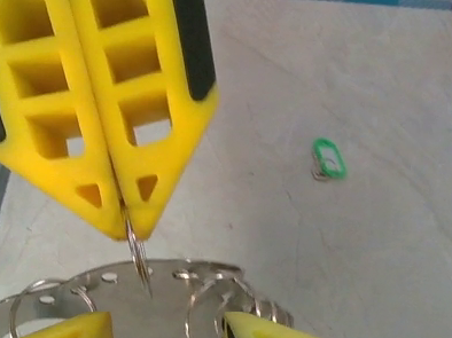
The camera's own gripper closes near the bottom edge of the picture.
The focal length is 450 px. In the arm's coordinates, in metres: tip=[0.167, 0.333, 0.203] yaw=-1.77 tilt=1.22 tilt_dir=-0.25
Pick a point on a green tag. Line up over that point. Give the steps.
Green tag: at (326, 160)
Going straight down, the gripper lands: below the picture
Error right in the picture ≈ 0.168 m
Error up in the picture ≈ 0.240 m
Picture right, in the arm's axes = (cos(yaw), sin(yaw)) = (cos(-1.77), sin(-1.77)) = (-0.198, -0.980)
Picture up, in the arm's axes = (-sin(yaw), cos(yaw)) = (0.980, -0.198)
Move = error right * picture right + error up * picture up = 0.168 * (-0.198, -0.980) + 0.240 * (0.980, -0.198) = (0.202, -0.212) m
New position = tip + move = (0.167, 0.333) + (0.202, -0.212) = (0.369, 0.121) m
Length of the move = sqrt(0.202^2 + (-0.212)^2) = 0.293 m
Lined up already (within 0.02 m)? 0.293 >= 0.02, so no
